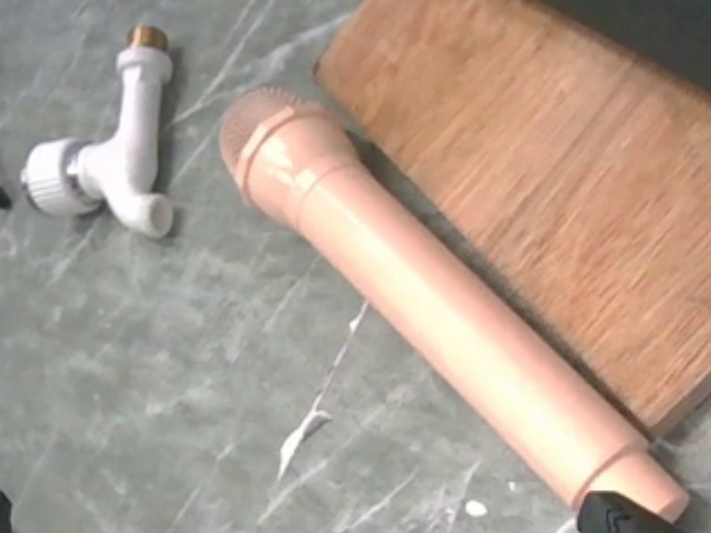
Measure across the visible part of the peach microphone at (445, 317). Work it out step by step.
Real size ~ 3.3 cm
Endpoints: (415, 349), (482, 281)
Size in the image = sqrt((482 - 415)**2 + (349 - 281)**2) = 95 px
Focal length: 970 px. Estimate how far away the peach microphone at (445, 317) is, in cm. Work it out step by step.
Distance = focal length * real size / size in the image = 970 * 3.3 / 95 = 33.7 cm
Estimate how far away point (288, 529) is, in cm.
38.2
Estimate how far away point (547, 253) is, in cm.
32.6
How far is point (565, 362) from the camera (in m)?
0.308
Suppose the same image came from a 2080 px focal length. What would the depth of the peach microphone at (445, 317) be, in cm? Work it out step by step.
Distance = focal length * real size / size in the image = 2080 * 3.3 / 95 = 72.3 cm
